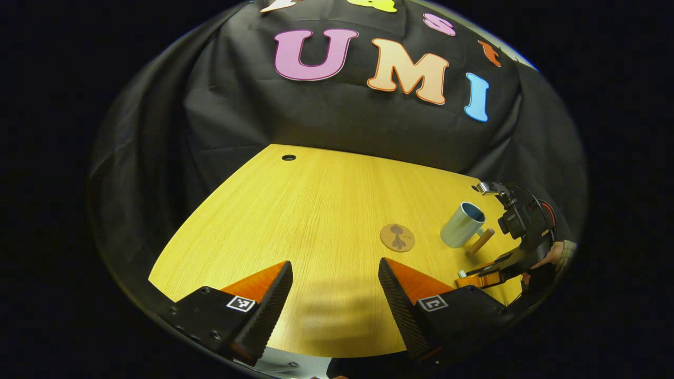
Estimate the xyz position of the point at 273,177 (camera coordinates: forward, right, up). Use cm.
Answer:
(47.7, -19.3, 5.6)

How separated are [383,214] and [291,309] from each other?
32.4 cm

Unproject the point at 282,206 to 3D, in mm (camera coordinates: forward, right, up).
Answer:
(385, -131, -33)

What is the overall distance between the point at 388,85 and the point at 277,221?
632 mm

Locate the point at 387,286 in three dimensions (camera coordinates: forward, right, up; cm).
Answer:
(10.8, 3.8, -8.0)

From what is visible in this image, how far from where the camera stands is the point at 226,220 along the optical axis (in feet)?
1.03

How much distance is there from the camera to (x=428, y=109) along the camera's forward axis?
53.4 cm

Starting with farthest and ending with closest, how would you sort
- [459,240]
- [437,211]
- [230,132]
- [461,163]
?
[461,163] → [230,132] → [437,211] → [459,240]

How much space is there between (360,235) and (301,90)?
59.1 cm

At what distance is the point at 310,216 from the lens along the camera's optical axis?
1.231 ft

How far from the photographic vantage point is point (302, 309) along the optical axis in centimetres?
19.7

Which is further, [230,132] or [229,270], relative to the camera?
[230,132]

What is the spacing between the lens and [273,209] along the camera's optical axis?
0.37 meters

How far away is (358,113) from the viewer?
0.57 m

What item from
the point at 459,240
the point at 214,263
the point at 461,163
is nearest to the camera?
the point at 214,263

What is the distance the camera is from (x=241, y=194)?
39.1 cm

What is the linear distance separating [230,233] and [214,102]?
0.61 m

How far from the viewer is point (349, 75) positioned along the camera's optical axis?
0.47 meters

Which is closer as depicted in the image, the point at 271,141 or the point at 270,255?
the point at 270,255

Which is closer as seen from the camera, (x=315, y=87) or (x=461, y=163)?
(x=315, y=87)

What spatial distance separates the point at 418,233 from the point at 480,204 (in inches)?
17.52

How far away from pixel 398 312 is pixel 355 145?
0.67 metres

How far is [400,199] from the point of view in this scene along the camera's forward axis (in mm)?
483
